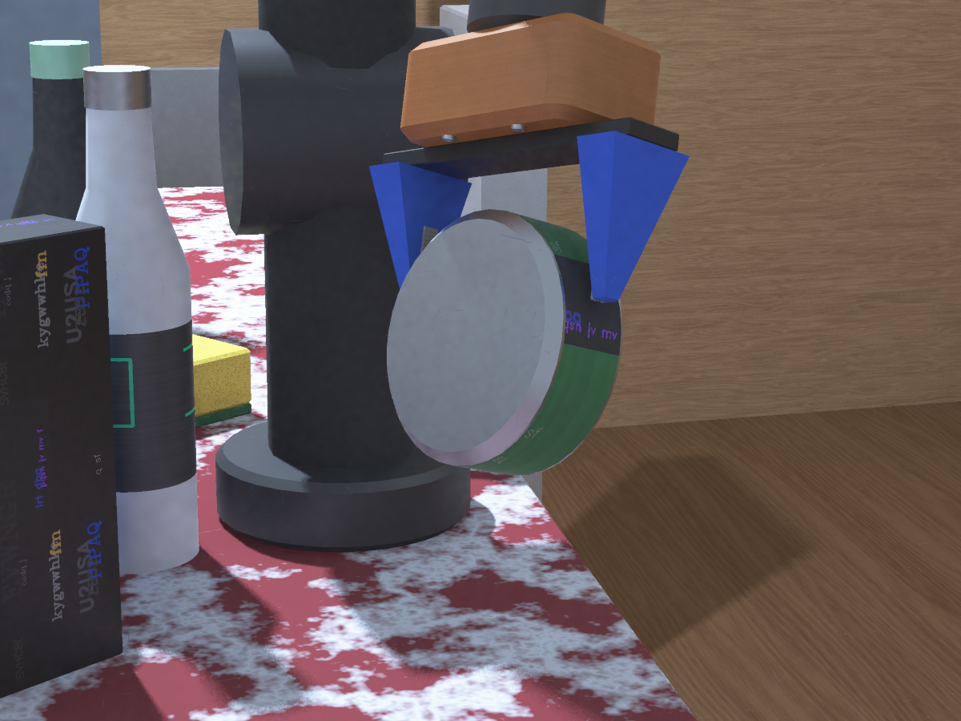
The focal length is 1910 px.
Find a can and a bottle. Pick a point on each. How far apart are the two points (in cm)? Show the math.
Can: at (502, 345), depth ≈ 60.6 cm
Bottle: at (142, 325), depth ≈ 86.2 cm
Gap in the image plane ≈ 16.0 cm
Depth gap = 86.2 - 60.6 = 25.6 cm
Total distance = √(gap in the image plane² + depth gap²) = √(16.0² + 25.6²) = 30.2 cm
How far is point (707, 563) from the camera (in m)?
3.36
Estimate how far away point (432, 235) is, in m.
0.67
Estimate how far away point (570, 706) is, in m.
0.75
